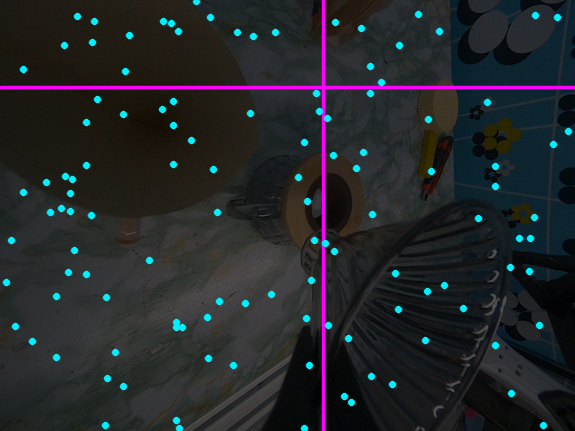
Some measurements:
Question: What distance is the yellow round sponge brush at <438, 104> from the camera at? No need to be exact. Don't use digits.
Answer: Four hundred thirty-four millimetres

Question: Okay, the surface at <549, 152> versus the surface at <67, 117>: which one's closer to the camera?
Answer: The surface at <67, 117>

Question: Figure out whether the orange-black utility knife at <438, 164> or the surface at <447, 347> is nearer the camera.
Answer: The surface at <447, 347>

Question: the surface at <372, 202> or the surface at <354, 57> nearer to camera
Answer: The surface at <354, 57>

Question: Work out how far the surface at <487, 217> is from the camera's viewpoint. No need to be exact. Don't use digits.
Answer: Eighty-eight millimetres

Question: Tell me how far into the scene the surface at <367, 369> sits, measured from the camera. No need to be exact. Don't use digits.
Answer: One hundred twenty-one millimetres

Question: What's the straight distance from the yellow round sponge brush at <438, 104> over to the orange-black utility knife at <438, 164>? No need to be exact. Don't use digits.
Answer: One hundred twenty millimetres

